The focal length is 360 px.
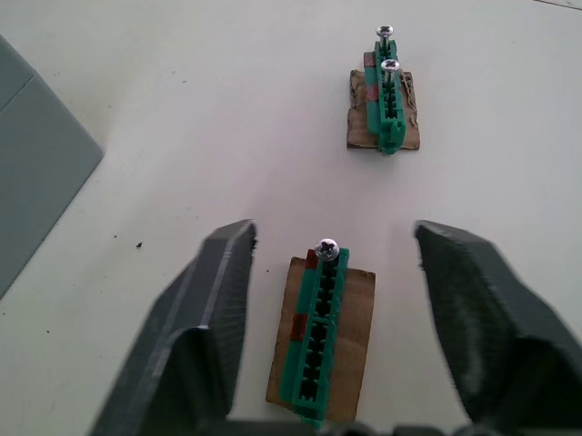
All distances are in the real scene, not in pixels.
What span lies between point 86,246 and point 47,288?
0.019 meters

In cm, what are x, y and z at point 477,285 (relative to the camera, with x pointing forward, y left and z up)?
(6.6, -3.5, -1.3)

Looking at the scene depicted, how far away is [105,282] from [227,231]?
6.5 centimetres

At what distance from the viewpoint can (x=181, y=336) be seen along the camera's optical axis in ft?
0.193

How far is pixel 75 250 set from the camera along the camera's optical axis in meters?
0.131

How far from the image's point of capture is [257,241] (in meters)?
0.125

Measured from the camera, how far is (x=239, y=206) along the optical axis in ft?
0.434

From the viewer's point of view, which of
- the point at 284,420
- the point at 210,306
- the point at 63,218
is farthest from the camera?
the point at 63,218

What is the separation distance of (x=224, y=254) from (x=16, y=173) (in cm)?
8.6

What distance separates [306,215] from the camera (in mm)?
129

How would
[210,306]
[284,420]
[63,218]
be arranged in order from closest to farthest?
[210,306] → [284,420] → [63,218]

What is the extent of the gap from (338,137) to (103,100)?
0.109 metres

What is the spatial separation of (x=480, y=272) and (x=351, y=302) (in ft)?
0.144

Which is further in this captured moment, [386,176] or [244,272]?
[386,176]

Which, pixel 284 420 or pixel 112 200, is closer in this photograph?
pixel 284 420

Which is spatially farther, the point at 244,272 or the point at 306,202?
the point at 306,202

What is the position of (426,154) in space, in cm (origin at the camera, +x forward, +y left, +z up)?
(13.6, -5.2, 2.3)

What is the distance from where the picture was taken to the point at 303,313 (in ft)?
0.332

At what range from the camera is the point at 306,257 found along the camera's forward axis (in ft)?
0.394

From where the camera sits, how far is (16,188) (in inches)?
4.47

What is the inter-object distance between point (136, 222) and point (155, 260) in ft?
0.060

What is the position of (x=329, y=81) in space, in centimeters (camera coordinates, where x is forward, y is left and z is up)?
(15.7, -1.7, 5.9)

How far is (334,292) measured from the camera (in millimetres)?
99
